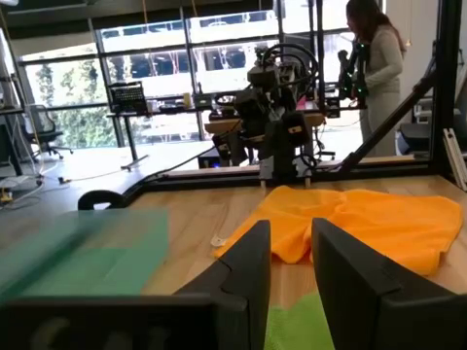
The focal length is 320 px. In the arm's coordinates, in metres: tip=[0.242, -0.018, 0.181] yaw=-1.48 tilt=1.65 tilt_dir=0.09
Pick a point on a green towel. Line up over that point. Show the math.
Green towel: at (297, 331)
Spot straight below the gripper: below the picture
Offset right in the picture ≈ 0.015 m
Offset up in the picture ≈ 0.161 m
Picture right, in the arm's axes = (cos(yaw), sin(yaw)) = (cos(-1.48), sin(-1.48)) = (0.091, -0.996)
Picture up, in the arm's axes = (-sin(yaw), cos(yaw)) = (0.996, 0.091)
Move = offset right × picture right + offset up × picture up = 0.015 × (0.091, -0.996) + 0.161 × (0.996, 0.091) = (0.162, 0.000) m
New position = tip + move = (0.242, -0.018) + (0.162, 0.000) = (0.404, -0.018) m
Length of the move = √(0.162² + 0.000²) = 0.162 m
Already lined up (within 0.02 m)? 0.162 ≥ 0.02, so no
